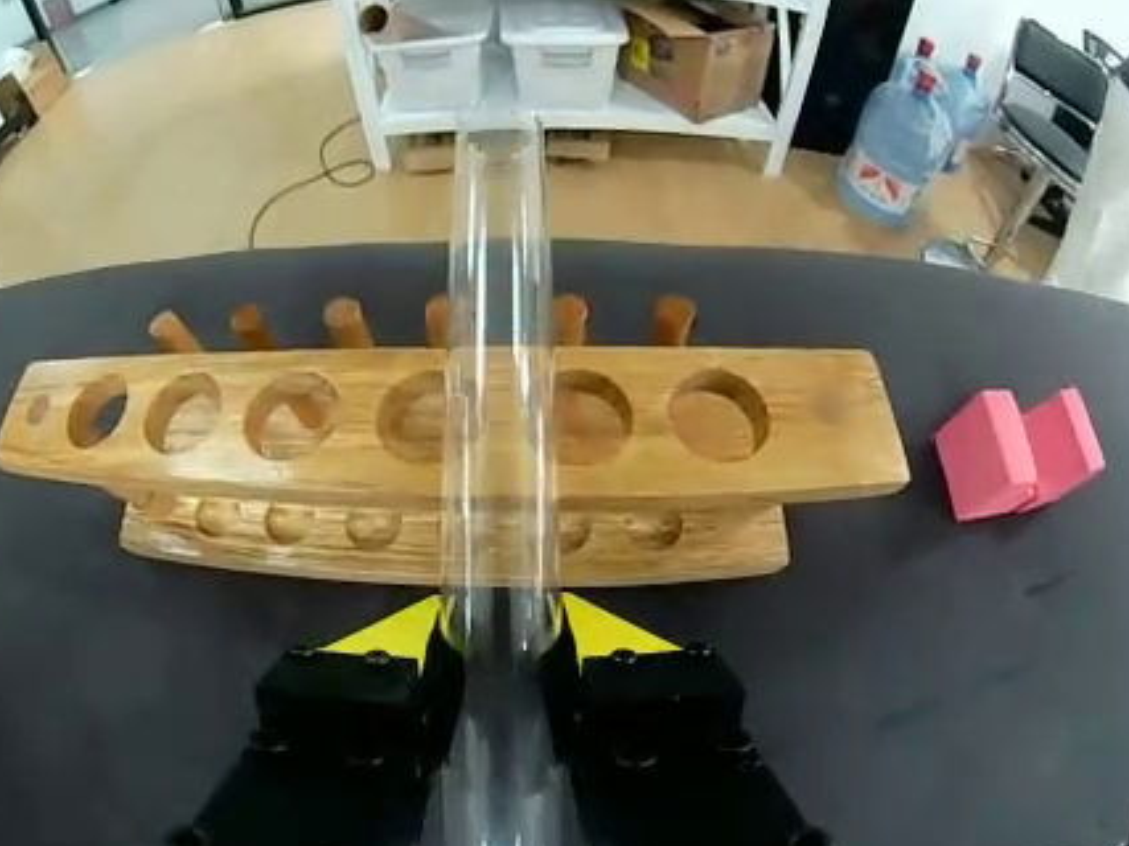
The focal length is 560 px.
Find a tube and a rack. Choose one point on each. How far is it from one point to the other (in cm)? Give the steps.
Tube: at (503, 789), depth ≈ 8.1 cm
Rack: at (768, 125), depth ≈ 132.6 cm
Difference across the image ≈ 109.3 cm
Depth difference = 132.6 - 8.1 = 124.5 cm
Total distance = sqrt(difference across the image^2 + depth difference^2) = sqrt(109.3^2 + 124.5^2) = 165.7 cm
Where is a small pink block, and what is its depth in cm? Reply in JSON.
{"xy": [984, 456], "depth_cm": 16.0}
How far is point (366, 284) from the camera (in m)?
0.242
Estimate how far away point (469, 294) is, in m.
0.105
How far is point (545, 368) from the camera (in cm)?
10.2
